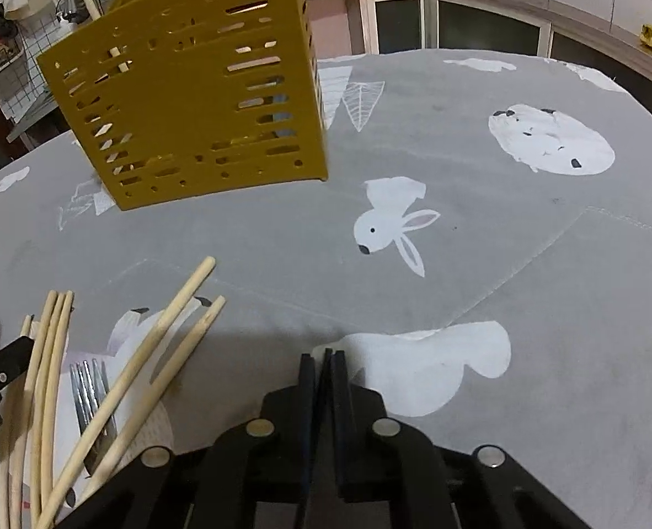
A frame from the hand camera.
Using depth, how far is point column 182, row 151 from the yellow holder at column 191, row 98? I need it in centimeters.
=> 3.6 centimetres.
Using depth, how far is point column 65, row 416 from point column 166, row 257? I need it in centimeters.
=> 10.4 centimetres.
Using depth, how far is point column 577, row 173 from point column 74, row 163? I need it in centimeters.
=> 43.9 centimetres.
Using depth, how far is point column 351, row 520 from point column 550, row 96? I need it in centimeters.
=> 35.0 centimetres.
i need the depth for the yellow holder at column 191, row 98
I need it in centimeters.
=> 15.3 centimetres.
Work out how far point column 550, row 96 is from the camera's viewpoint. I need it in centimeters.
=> 23.8 centimetres.
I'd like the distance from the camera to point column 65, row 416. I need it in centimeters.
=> 11.8 centimetres.
